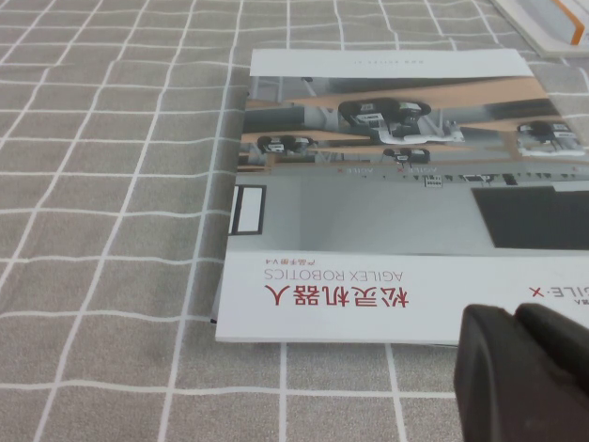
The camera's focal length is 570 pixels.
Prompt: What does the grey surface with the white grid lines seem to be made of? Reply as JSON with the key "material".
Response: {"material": "fabric"}

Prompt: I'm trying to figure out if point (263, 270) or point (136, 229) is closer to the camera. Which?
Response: Closer: point (263, 270)

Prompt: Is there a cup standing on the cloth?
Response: No, there isn't.

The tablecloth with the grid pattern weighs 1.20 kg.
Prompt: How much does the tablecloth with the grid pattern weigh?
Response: The tablecloth weighs 1.20 kg.

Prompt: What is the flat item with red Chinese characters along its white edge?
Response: A printed brochure

